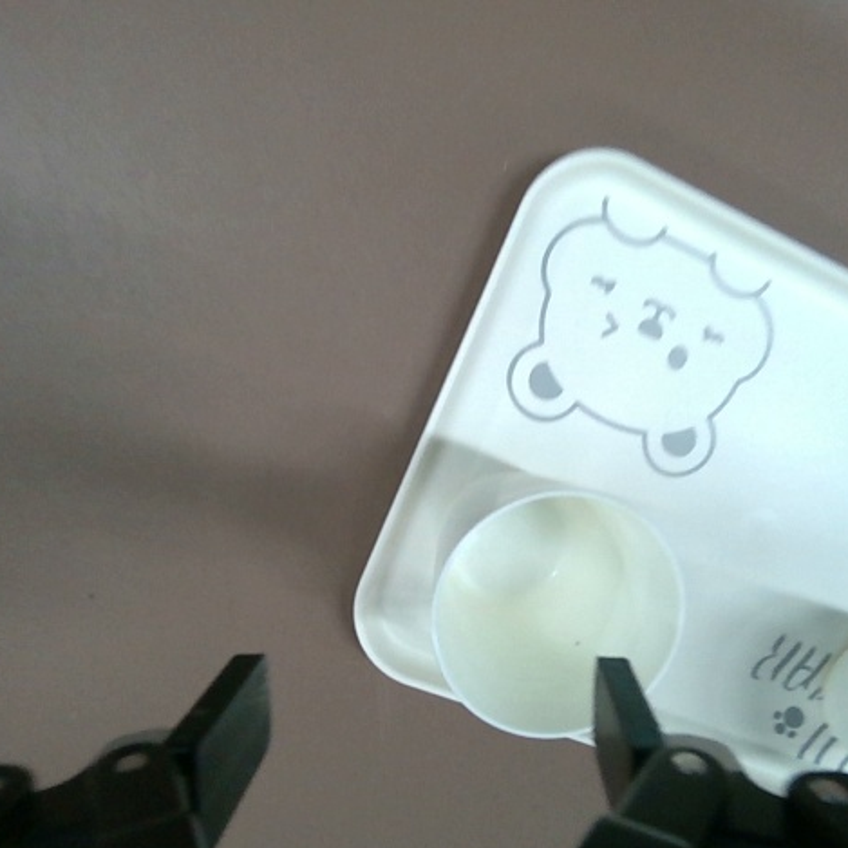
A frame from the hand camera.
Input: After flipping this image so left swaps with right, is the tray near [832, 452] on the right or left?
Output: Left
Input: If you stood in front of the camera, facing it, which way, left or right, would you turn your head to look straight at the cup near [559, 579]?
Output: Left
